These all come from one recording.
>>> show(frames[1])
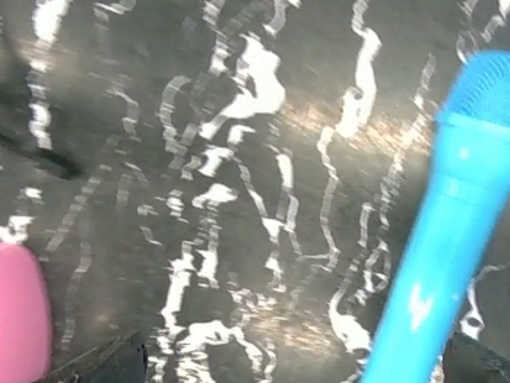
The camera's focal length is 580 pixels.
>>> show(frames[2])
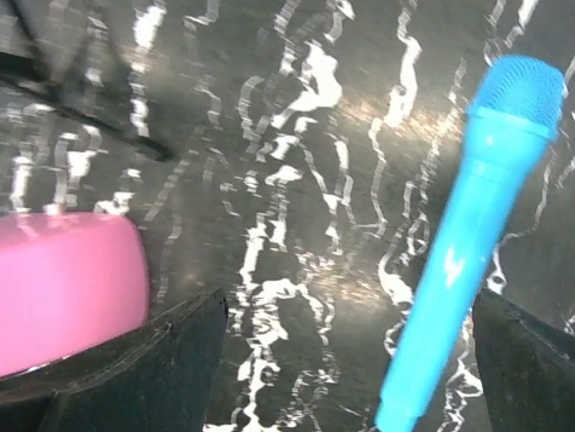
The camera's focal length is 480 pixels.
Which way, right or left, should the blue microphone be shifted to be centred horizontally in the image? Left.
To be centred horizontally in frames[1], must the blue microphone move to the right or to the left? Left.
